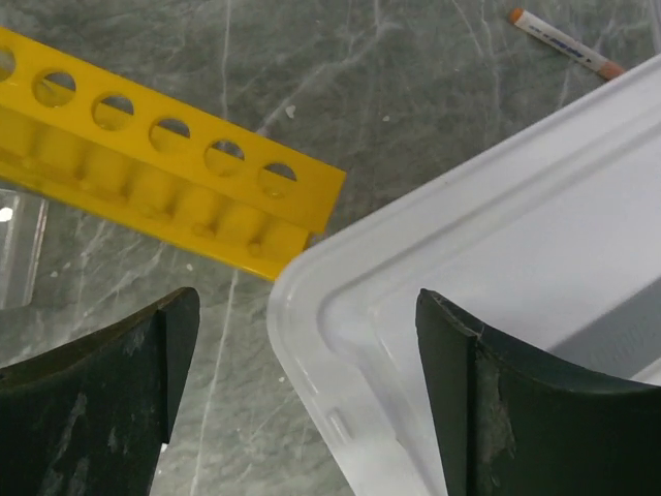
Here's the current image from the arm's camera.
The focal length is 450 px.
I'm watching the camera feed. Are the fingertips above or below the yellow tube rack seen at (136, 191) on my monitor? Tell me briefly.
In the frame, the fingertips are below the yellow tube rack seen at (136, 191).
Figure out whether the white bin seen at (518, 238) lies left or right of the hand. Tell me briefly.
The answer is right.
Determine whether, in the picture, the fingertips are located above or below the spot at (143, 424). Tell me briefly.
The fingertips appear above the spot at (143, 424) in the picture.
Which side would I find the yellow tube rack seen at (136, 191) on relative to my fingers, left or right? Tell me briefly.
Should be left.
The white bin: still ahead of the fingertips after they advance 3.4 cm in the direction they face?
Yes
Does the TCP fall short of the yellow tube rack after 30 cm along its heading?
No
